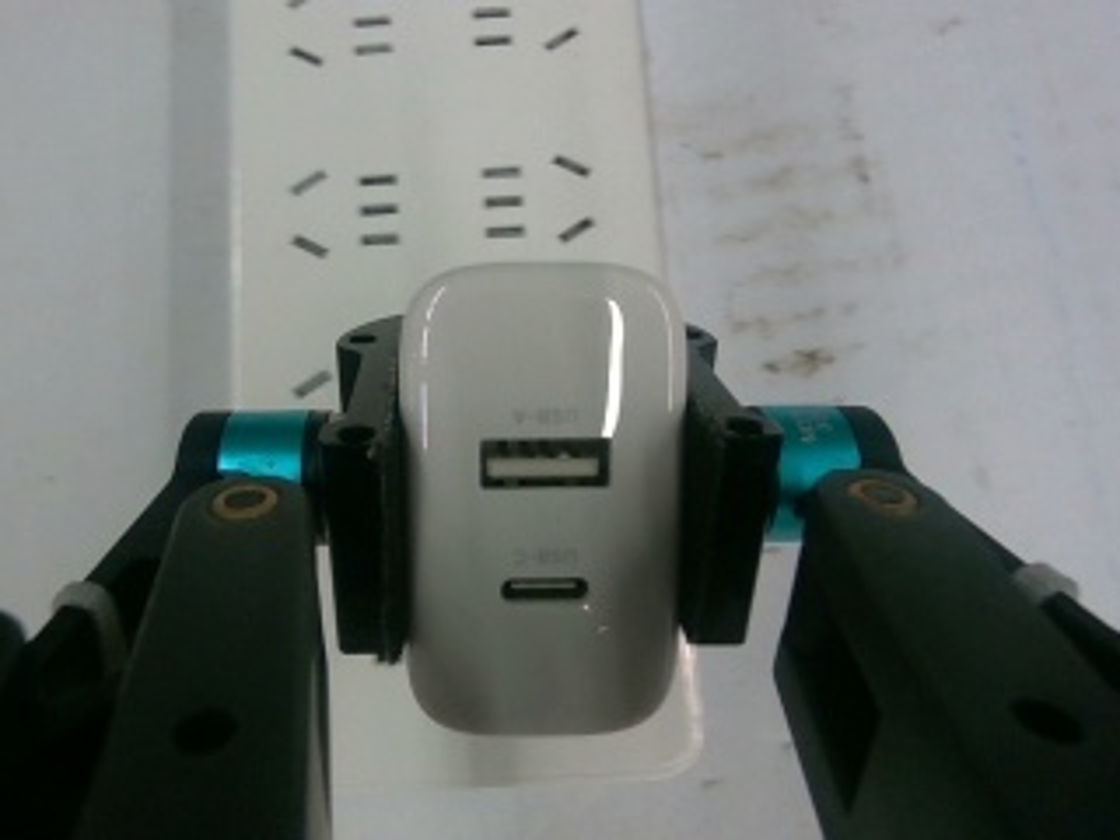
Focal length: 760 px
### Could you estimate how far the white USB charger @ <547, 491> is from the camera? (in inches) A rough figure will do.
That's 4 inches.

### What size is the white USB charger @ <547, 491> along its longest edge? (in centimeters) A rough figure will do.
Probably 6 centimeters.

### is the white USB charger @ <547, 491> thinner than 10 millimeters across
nope

